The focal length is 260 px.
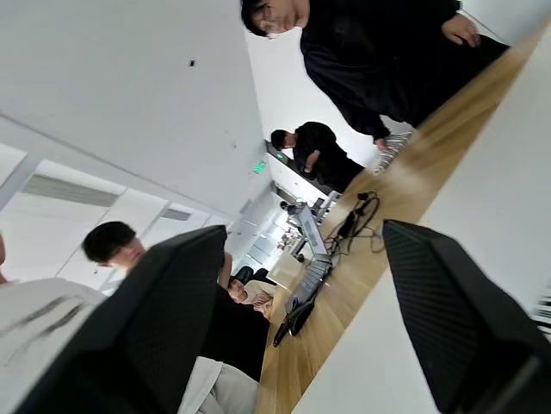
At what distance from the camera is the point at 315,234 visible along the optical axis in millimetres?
1020

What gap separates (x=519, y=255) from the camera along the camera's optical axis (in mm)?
251

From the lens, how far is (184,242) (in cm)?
7.3

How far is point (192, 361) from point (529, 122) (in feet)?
1.70

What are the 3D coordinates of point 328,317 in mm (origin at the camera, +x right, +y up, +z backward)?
(109, -248, -667)

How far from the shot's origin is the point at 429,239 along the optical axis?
7.1 centimetres

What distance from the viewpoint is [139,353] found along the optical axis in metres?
0.05

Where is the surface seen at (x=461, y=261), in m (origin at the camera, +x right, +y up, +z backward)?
(0.043, -0.010, -0.064)

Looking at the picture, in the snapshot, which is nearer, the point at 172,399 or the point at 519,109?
the point at 172,399

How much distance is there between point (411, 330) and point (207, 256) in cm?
6.8

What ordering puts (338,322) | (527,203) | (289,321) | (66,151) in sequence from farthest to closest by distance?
(66,151) > (289,321) > (338,322) > (527,203)

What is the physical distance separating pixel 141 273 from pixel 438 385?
0.08 meters

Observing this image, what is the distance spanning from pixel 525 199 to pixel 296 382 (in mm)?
565

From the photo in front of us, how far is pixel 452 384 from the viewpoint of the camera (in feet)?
0.20

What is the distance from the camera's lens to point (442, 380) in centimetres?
6.4

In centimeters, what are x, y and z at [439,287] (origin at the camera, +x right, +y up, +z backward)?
(3.8, -1.6, -6.5)

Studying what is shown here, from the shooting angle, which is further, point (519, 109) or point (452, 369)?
point (519, 109)

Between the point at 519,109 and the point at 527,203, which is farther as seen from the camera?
the point at 519,109

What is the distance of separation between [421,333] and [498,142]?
0.48 metres

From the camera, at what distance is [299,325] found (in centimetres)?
79.0

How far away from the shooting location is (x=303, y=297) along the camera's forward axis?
89.3 cm

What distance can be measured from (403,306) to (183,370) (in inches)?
2.75

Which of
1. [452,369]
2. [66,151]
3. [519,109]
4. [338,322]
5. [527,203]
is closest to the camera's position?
[452,369]
